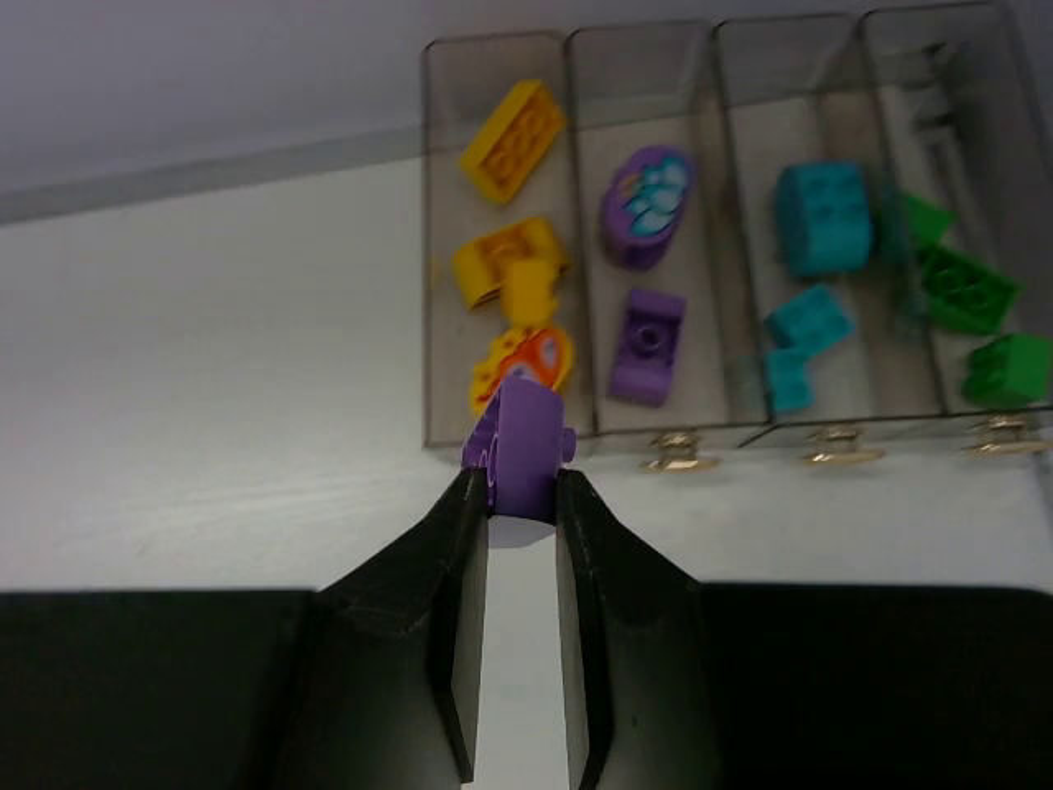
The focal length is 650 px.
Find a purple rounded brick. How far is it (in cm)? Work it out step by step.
Position in the image: (642, 213)
Edge pixels: (618, 258), (671, 147)
Size in pixels = √((671 − 618)² + (258 − 147)²) = 123 px
Actual size ≈ 6.8 cm
Distance from the camera = focal length × actual size / size in pixels = 650 × 6.8 / 123 = 35.9 cm
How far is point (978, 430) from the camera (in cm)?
32.0
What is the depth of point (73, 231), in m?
0.40
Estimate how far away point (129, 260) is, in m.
0.40
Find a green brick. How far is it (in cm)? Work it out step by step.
Position in the image: (971, 297)
Edge pixels: (945, 328), (978, 262)
Size in pixels = √((978 − 945)² + (328 − 262)²) = 74 px
Actual size ≈ 3.9 cm
Distance from the camera = focal length × actual size / size in pixels = 650 × 3.9 / 74 = 34.3 cm
